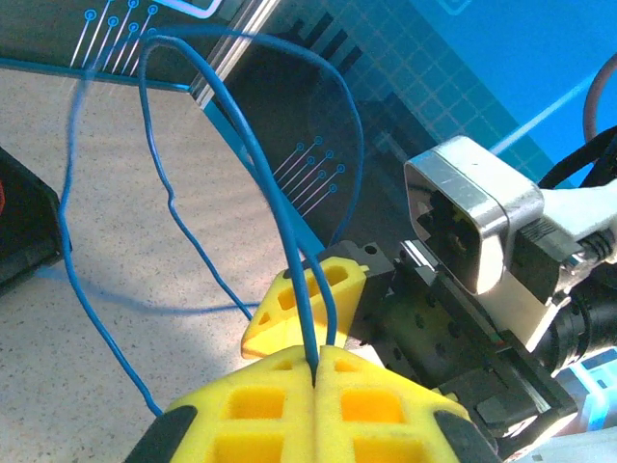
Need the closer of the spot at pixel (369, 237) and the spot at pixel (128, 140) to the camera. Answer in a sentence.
The spot at pixel (128, 140) is closer to the camera.
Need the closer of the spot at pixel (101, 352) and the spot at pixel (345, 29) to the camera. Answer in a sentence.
The spot at pixel (101, 352) is closer to the camera.
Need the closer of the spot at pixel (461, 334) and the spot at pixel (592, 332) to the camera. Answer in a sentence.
The spot at pixel (461, 334) is closer to the camera.
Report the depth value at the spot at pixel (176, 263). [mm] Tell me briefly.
Close to 497 mm.
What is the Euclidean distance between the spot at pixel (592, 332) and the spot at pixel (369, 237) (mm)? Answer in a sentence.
It's about 569 mm.
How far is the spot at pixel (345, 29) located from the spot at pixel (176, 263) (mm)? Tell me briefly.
Estimated: 510 mm.
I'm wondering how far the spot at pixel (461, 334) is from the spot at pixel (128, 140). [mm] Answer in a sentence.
It comes to 572 mm.
